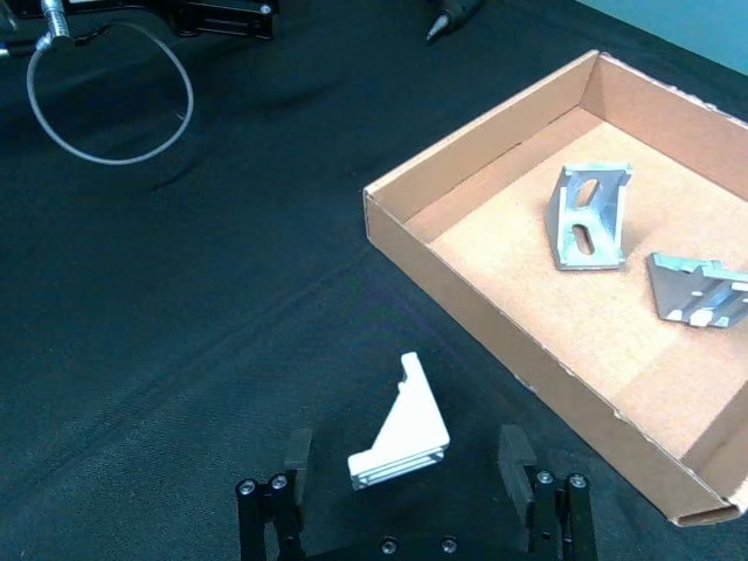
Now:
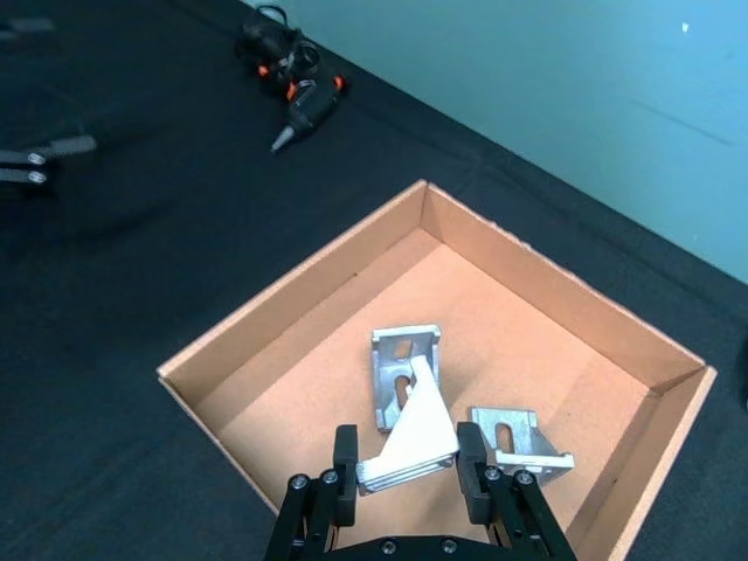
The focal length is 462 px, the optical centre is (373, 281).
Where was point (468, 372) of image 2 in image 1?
[642, 228]
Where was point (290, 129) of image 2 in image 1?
[445, 17]
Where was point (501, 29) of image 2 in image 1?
out of view
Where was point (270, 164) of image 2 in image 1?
[424, 52]
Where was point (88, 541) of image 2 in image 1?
[302, 334]
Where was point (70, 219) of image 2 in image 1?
[248, 92]
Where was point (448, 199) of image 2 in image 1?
[621, 66]
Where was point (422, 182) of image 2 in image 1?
[594, 52]
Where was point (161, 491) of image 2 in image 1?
[360, 303]
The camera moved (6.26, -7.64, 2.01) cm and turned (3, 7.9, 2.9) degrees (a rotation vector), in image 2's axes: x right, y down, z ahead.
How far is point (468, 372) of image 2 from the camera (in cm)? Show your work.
Match in image 1: (642, 228)
Lens distortion: small
Corrected for the turn = (642, 228) rotated by (-3, -7.9, -2.9) degrees = (559, 244)
Parallax in y = 244 - 372 = -128 px
Pixels from centre = 244 - 281 = -37 px
Depth = (focal length · move down - pixels from centre · move ahead) / parallax = (462 · (-7.64) - (-37) · 2.01) / (-128) = (-3529.68 - (-74.37)) / (-128) = -3455.31 / (-128) = 27.0 cm
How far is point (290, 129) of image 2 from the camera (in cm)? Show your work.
Match in image 1: (445, 17)
Lens distortion: small
Corrected for the turn = (445, 17) rotated by (-3, -7.9, -2.9) degrees = (367, 49)
Parallax in y = 49 - 129 = -80 px
Pixels from centre = 49 - 281 = -232 px
Depth = (focal length · move down - pixels from centre · move ahead) / parallax = (462 · (-7.64) - (-232) · 2.01) / (-80) = (-3529.68 - (-466.32)) / (-80) = -3063.36 / (-80) = 38.3 cm
